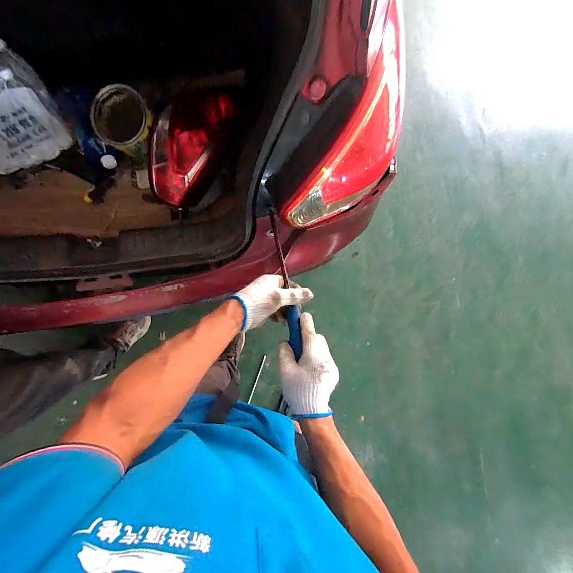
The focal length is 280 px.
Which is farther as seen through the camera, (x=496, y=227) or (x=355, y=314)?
(x=496, y=227)

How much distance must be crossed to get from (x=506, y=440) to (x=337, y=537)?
5.613 feet

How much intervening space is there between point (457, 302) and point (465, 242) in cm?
35.7

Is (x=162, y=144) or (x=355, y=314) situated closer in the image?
(x=162, y=144)

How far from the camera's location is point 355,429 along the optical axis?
1.274m

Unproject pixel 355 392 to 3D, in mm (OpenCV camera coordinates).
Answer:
(325, 502, 1331)

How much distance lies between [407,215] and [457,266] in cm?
38.7

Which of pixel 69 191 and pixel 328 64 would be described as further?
pixel 69 191

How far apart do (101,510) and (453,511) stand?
171.5cm

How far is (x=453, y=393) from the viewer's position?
1.476 metres

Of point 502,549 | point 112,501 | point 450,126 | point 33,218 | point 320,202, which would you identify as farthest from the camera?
point 450,126

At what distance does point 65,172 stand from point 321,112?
2.719 ft

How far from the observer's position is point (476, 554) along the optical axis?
1.298 meters

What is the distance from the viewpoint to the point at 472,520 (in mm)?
1325

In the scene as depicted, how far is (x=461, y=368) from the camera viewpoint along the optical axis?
1.485 metres

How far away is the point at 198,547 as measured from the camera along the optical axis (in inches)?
7.36

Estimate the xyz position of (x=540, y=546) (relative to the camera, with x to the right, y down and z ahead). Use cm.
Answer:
(119.7, 122.7, 133.2)

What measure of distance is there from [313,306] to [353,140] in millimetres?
991

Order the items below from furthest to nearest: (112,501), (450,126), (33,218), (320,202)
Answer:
(450,126) → (33,218) → (320,202) → (112,501)

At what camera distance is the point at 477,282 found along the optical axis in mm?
1620

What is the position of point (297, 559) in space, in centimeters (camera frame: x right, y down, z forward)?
(0.8, 19.4, 20.0)

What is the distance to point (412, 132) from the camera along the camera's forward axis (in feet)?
5.481

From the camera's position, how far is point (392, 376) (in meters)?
1.401
